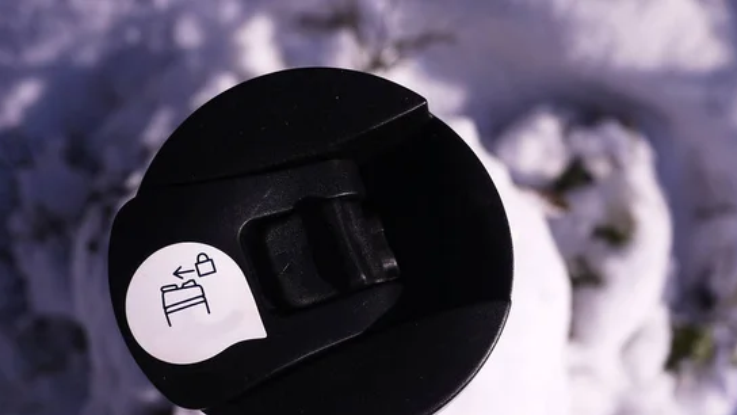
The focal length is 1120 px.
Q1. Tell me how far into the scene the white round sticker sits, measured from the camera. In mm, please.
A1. around 208 millimeters

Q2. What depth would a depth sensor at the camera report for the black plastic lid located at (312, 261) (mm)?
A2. around 210 millimeters

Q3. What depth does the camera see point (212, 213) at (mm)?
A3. around 212 millimeters

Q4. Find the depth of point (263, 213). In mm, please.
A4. around 212 millimeters

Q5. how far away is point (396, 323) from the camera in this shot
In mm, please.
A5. around 212 millimeters

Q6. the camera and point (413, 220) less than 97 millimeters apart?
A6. no

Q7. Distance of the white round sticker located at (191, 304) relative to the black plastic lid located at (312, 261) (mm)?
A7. around 24 millimeters

